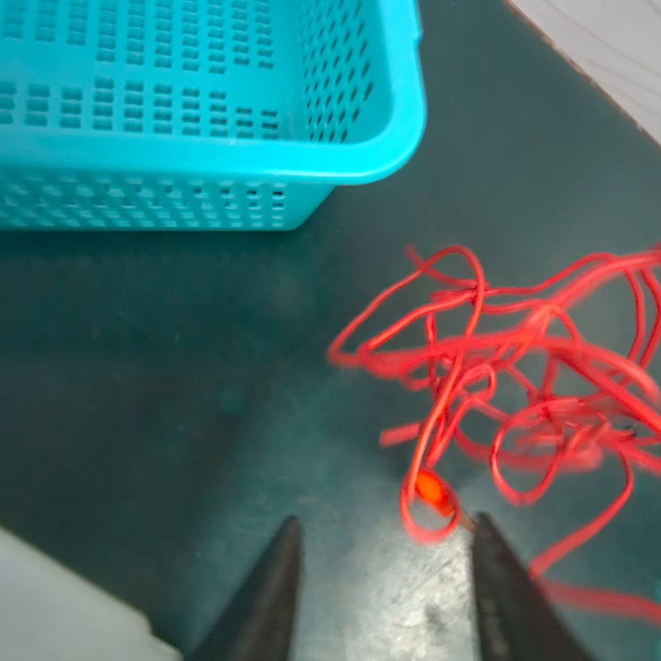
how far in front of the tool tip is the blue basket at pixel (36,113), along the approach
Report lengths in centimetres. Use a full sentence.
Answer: The fingertips would come level with the blue basket at pixel (36,113) after a forward move of 17.1 centimeters.
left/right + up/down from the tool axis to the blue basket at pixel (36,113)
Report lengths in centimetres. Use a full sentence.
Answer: The in-plane displacement between the gripper axis and the blue basket at pixel (36,113) amounts to 19.0 centimeters to the left and 9.2 centimeters up.
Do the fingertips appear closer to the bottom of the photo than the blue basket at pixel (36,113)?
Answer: Yes.
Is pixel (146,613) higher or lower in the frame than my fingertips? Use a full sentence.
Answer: Pixel (146,613) is lower in the frame.
